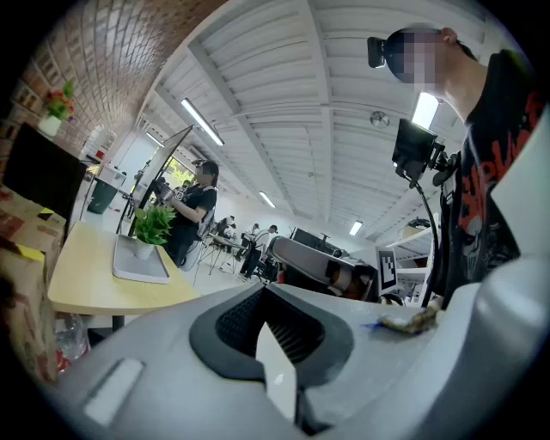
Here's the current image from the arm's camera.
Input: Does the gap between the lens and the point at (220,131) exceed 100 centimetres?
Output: yes
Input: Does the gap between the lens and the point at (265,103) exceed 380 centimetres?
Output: no
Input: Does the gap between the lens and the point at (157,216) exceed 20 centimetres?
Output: yes
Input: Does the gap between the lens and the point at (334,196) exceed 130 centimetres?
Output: yes
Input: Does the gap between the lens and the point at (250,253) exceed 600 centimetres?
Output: no
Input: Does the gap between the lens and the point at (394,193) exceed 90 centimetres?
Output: yes
